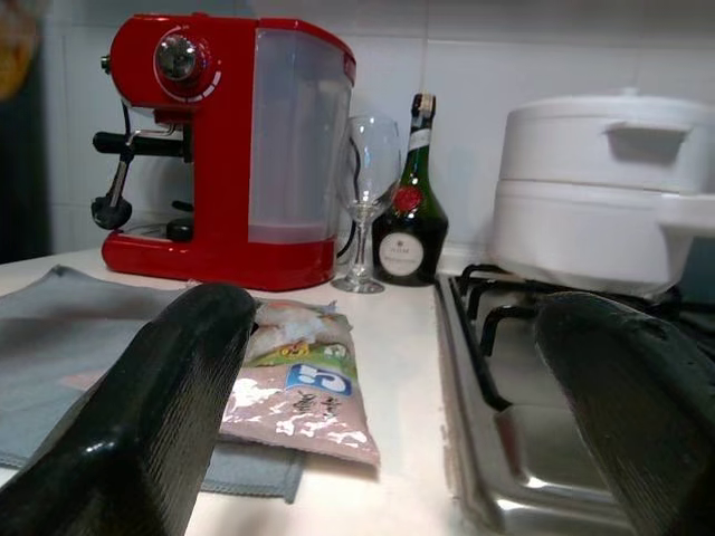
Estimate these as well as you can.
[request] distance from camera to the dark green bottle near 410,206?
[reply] 55.2 cm
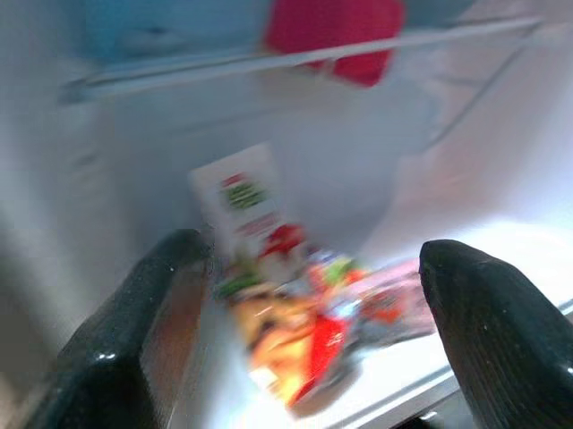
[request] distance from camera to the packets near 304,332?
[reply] 23.1 cm
